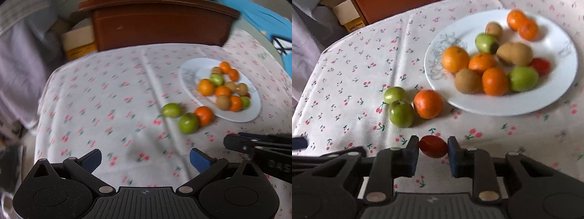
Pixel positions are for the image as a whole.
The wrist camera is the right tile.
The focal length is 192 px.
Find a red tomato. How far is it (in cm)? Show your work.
Location: (433, 146)
Opposite edges: (430, 157), (436, 136)
Apparent size = √((436 - 430)² + (157 - 136)²) = 22 px
Physical size ≈ 1.6 cm
Distance from the camera = focal length · physical size / apparent size = 192 · 1.6 / 22 = 14.0 cm
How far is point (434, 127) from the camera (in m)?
0.209
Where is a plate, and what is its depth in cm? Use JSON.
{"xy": [560, 82], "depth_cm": 17.6}
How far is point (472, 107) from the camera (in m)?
0.192
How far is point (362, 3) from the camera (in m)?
0.388
